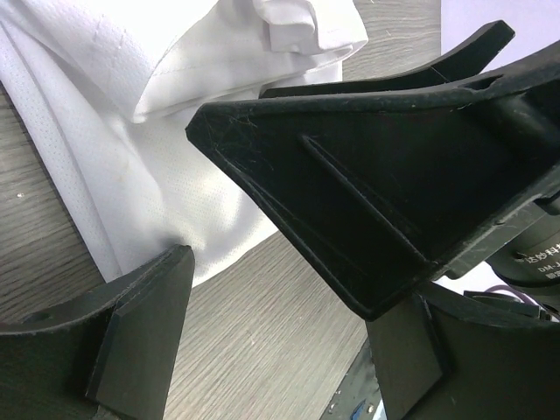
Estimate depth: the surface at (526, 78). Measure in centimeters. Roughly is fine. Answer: 7
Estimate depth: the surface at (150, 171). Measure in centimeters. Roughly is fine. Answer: 13
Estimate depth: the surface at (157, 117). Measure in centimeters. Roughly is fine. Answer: 13
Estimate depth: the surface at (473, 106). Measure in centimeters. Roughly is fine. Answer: 8
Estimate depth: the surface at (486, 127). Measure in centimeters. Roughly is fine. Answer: 8
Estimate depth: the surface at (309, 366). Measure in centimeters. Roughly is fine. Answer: 27
